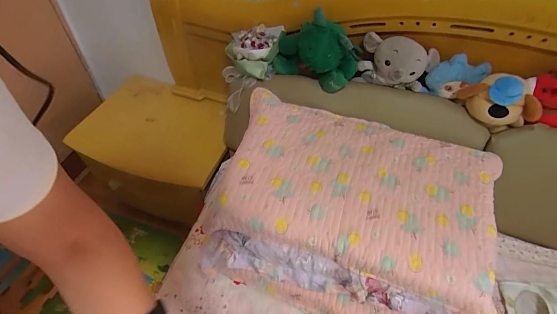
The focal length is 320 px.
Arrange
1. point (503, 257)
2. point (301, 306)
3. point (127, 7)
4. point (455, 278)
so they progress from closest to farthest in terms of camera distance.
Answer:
point (455, 278), point (301, 306), point (503, 257), point (127, 7)

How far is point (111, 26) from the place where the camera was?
1316 mm

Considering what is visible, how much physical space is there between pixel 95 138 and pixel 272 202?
1.002m

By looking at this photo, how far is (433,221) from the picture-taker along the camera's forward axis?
2.295ft

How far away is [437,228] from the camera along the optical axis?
0.692 meters

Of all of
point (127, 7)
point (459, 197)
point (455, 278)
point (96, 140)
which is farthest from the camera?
point (96, 140)

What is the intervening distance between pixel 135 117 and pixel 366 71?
0.923 metres

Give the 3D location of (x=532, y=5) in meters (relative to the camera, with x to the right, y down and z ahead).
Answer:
(0.708, -0.419, 0.834)

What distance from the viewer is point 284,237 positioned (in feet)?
2.276

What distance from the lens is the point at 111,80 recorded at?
1511 millimetres

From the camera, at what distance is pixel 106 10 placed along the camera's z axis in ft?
4.194

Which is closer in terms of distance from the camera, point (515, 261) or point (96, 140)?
point (515, 261)

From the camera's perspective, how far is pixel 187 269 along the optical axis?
0.903m

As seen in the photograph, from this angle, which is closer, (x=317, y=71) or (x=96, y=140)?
(x=317, y=71)

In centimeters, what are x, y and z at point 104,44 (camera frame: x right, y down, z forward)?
(-74.2, -48.0, 139.4)

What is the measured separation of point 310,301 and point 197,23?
940mm

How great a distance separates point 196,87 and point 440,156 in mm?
952

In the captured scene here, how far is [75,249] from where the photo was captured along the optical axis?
1.197ft

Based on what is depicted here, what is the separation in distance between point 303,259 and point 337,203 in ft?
0.513

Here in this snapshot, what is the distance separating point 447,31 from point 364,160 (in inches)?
16.43

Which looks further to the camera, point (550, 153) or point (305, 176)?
point (550, 153)

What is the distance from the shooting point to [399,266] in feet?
2.125

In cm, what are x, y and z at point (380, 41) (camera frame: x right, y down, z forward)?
(28.2, -31.7, 85.2)
